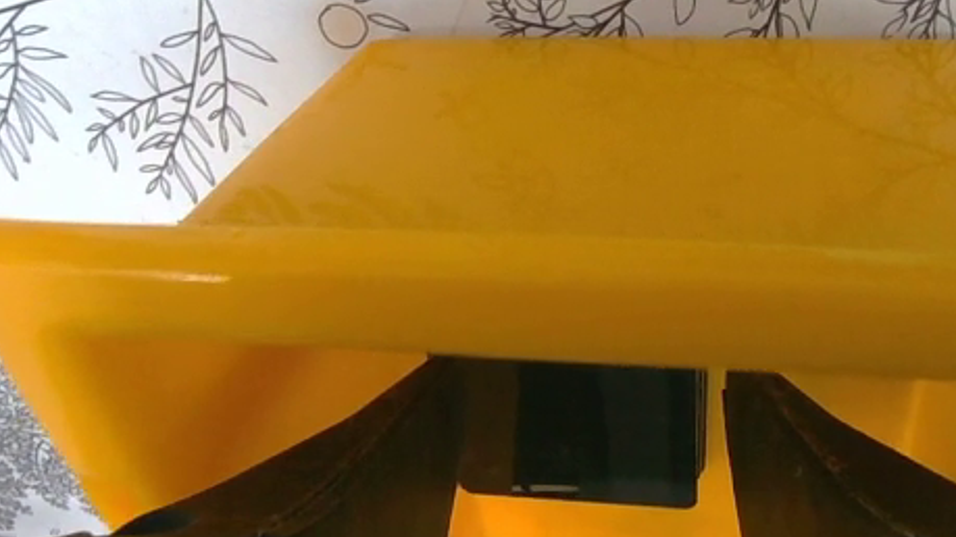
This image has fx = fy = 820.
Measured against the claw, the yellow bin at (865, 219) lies right.
